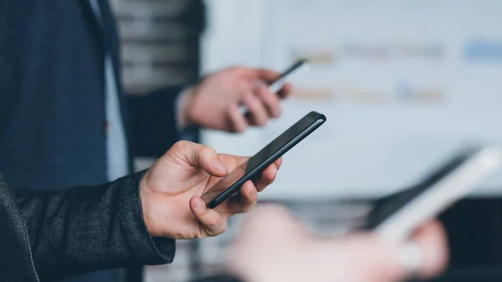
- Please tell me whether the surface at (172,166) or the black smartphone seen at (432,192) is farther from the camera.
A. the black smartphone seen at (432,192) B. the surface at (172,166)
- A.
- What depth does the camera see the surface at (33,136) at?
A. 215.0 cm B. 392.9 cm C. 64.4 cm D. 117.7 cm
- C.
